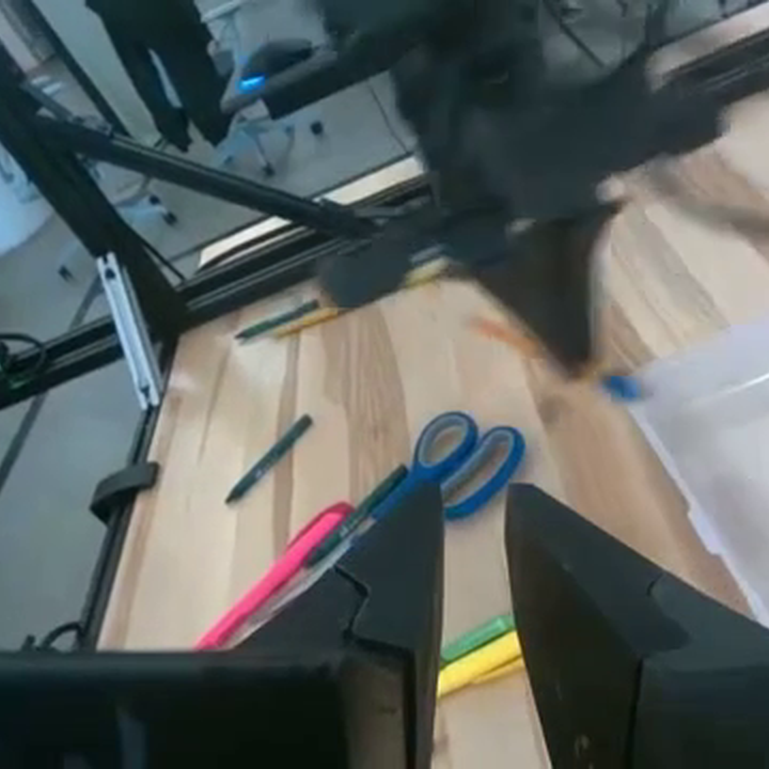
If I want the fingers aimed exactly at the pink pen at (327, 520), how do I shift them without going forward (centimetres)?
left: 6.1 / down: 17.5

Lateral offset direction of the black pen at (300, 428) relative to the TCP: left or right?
left

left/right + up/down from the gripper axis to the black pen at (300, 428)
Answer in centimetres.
left: 9.2 / down: 15.6

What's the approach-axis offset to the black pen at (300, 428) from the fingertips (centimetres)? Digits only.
38.6

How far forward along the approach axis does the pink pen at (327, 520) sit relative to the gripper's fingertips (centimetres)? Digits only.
28.6

